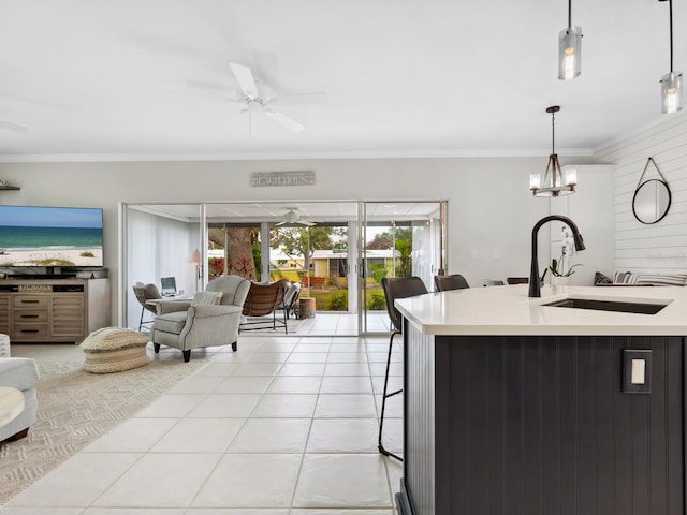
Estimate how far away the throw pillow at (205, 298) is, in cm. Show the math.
Opposite edges: (192, 298), (221, 298)
Actual size ≈ 33.8 cm
Apparent size = 221 - 192 = 29 px
Focal length ≈ 390 px
Distance from the camera = focal length * actual size / apparent size = 390 * 33.8 / 29 = 454.6 cm
